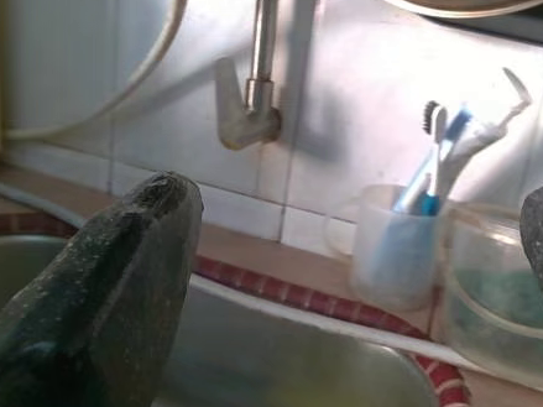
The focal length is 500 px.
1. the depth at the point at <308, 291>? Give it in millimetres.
392
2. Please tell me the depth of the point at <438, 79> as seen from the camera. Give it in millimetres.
375
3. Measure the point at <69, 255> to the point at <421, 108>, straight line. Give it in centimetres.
35.7
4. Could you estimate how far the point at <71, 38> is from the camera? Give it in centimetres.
49.7
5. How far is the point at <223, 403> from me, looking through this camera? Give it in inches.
16.5
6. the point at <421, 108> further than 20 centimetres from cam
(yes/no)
yes
